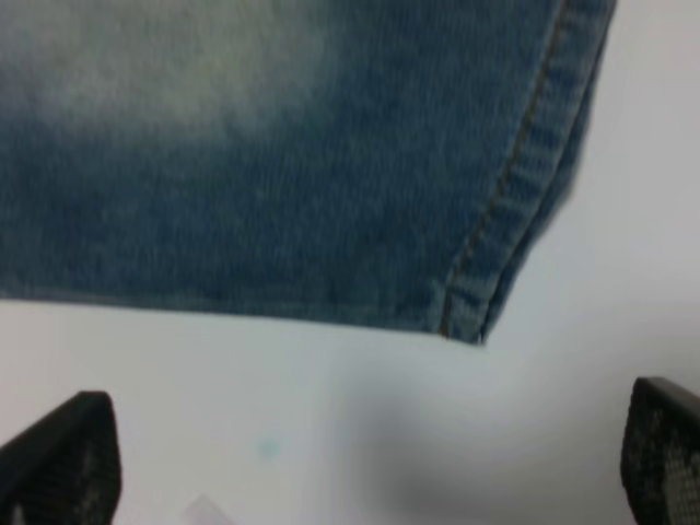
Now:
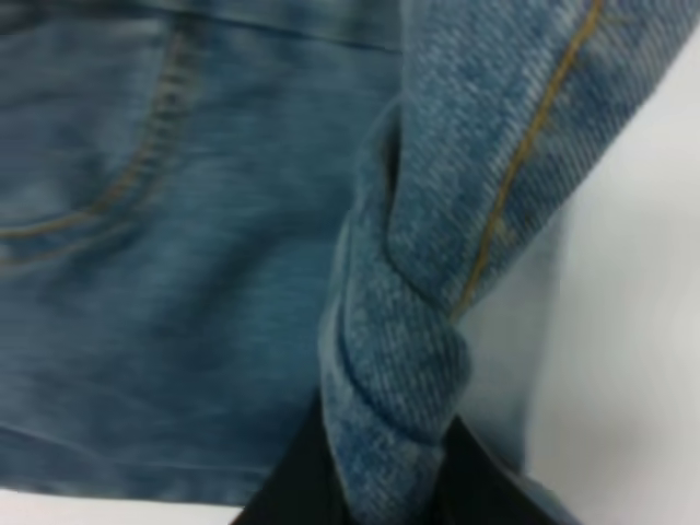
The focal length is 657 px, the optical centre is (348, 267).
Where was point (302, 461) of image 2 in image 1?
on the gripper
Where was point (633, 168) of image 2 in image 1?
out of view
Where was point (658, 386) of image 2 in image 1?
out of view
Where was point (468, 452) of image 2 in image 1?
on the gripper
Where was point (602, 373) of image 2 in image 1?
out of view
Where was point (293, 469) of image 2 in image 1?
on the gripper
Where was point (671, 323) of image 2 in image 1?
out of view
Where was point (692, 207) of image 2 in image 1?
out of view
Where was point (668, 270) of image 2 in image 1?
out of view
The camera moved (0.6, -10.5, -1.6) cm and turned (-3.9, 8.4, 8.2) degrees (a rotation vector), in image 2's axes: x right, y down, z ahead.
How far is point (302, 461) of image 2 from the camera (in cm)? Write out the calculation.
In image 1: it moves with the camera, so can't triangulate
Estimated depth ≈ 9.0 cm
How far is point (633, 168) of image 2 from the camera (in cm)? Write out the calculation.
In image 1: out of view, so can't triangulate
Estimated depth ≈ 27.6 cm
